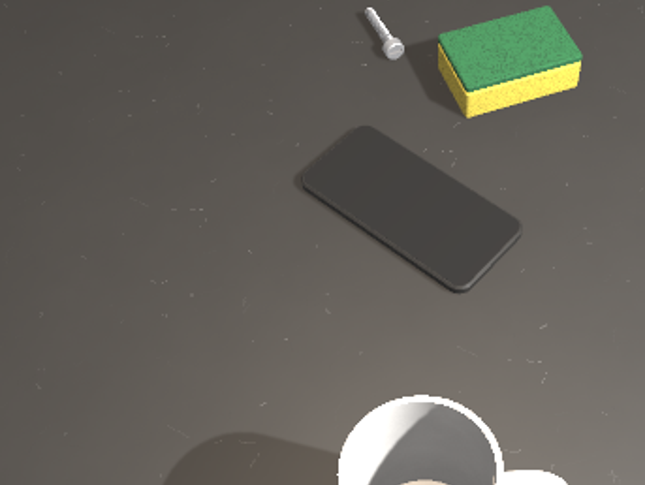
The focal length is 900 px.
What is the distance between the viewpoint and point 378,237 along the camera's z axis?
605mm

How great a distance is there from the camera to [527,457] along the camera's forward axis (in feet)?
1.67

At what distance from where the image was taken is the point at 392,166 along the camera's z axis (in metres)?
0.64

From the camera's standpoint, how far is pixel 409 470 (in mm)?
492

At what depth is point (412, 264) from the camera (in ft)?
1.95

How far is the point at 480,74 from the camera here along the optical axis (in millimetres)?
649

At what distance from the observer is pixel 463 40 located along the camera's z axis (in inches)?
26.39

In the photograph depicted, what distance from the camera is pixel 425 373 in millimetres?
549

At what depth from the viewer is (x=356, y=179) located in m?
0.63
